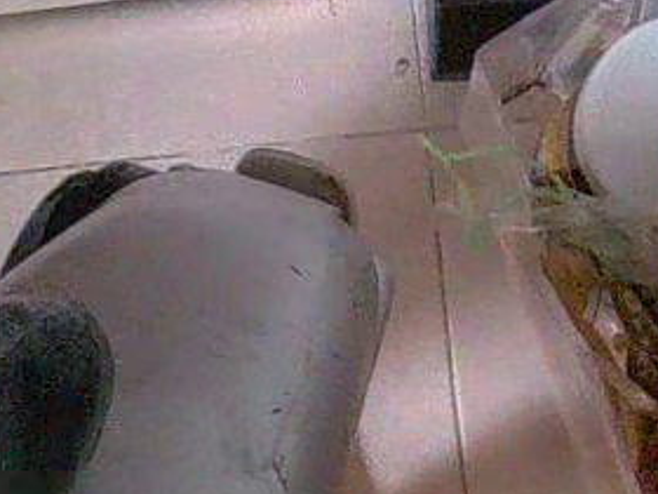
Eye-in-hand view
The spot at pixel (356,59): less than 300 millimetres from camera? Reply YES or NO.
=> NO
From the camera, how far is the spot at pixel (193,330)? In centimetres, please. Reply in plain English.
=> The spot at pixel (193,330) has a depth from the camera of 13.9 centimetres.
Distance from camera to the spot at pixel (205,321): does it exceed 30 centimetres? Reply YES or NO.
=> NO
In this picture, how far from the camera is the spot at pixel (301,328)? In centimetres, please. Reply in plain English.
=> Measured from the camera, the spot at pixel (301,328) is 15.5 centimetres away.
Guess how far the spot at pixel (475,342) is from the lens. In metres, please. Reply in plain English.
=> Relative to the camera, the spot at pixel (475,342) sits at a depth of 0.565 metres.
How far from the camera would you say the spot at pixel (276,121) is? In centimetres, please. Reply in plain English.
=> In this image, the depth of the spot at pixel (276,121) is roughly 54.9 centimetres.
